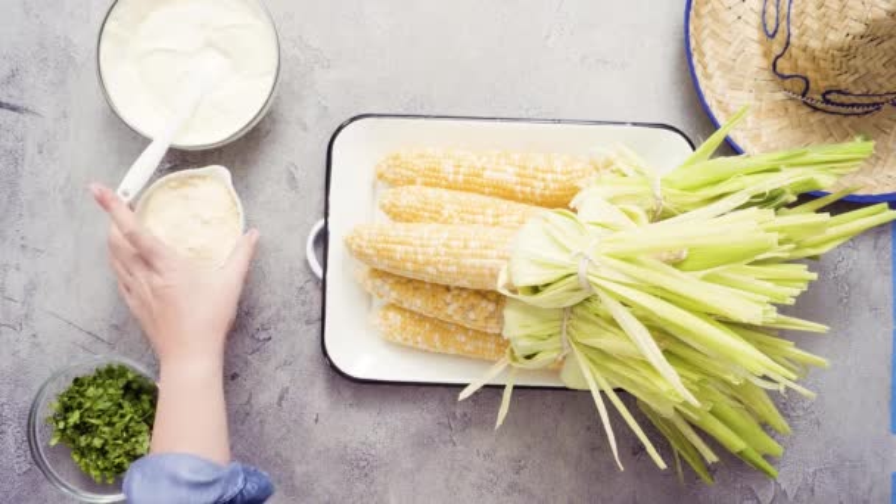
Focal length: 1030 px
Q: What depth would a depth sensor at the camera report for the white ceramic baking dish? Use inches. Reply in plain English.
A: Roughly 36.9 in from the viewpoint.
Q: What distance separates the white spoon from the camera? Use inches. Reply in plain English.
A: Somewhere near 35.2 in.
Q: Please verify whether the lens is less than 15 in from point column 400, row 75.
A: No.
